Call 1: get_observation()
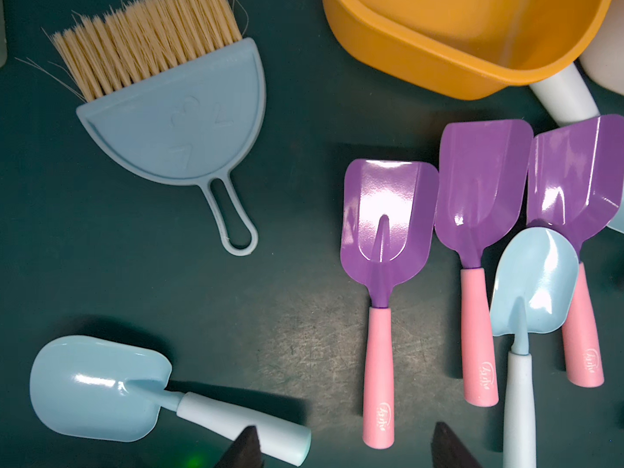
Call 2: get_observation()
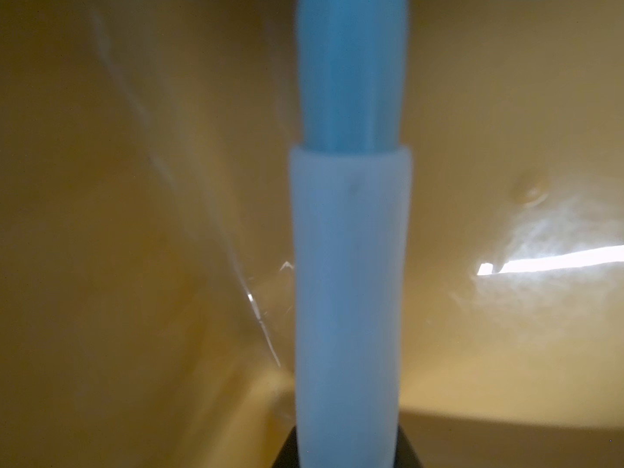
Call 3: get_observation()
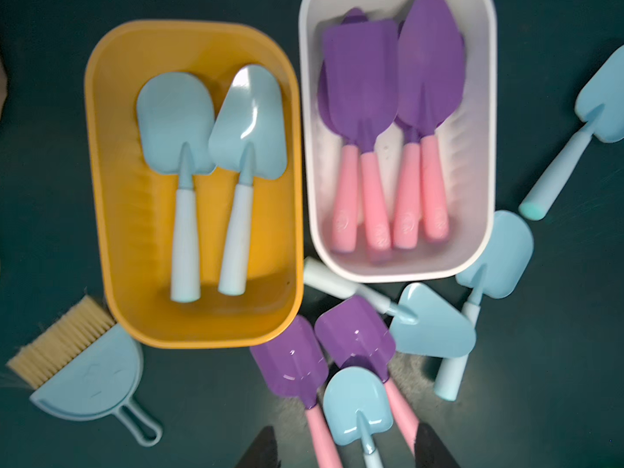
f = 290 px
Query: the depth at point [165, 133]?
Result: about 29.9cm
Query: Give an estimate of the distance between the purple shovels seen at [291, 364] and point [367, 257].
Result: about 13.8cm
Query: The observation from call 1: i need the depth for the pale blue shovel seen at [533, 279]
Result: about 21.3cm
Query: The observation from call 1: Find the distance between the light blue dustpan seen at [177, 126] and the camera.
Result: about 21.1cm
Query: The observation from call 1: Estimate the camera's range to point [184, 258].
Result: about 22.7cm
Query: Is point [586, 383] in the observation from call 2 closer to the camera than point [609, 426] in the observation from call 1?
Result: yep
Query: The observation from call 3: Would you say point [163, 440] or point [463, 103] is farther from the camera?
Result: point [163, 440]
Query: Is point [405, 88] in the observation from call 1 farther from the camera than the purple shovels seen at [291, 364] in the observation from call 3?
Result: nope
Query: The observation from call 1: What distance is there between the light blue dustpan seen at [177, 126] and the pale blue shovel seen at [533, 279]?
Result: about 28.5cm
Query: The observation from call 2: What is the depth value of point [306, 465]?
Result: about 6.4cm
